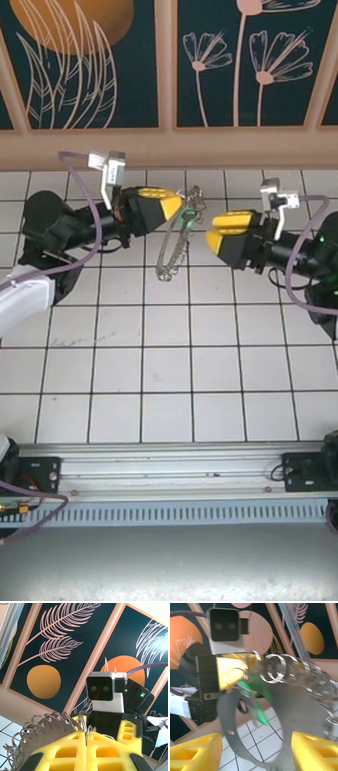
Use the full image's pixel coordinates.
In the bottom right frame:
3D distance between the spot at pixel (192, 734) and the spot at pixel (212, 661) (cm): 72.3
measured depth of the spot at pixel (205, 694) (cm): 19.4
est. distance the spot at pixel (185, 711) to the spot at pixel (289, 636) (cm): 70.7
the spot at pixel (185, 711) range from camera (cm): 29.5
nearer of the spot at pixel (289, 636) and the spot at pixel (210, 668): spot at pixel (210, 668)
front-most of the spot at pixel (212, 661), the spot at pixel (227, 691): spot at pixel (227, 691)
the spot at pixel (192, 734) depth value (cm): 77.6
